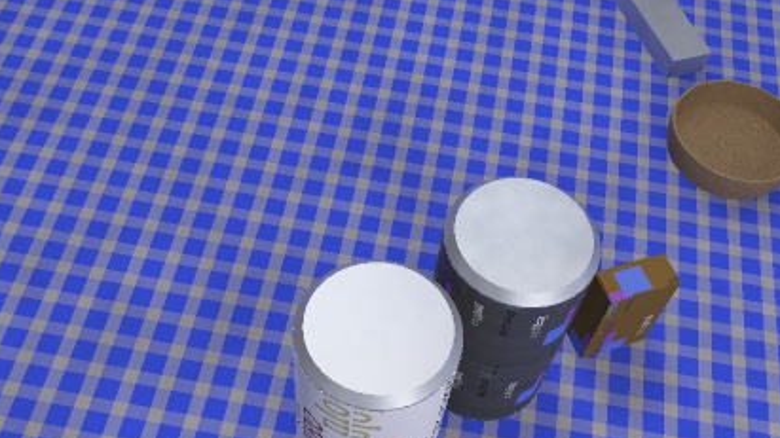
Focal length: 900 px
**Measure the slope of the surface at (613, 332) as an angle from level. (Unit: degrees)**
90

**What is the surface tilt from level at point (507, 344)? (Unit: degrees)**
90

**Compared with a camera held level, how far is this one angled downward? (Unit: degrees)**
54

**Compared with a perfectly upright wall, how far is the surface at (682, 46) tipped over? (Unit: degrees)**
90

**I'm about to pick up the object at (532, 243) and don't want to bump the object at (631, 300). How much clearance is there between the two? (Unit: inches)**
0.8

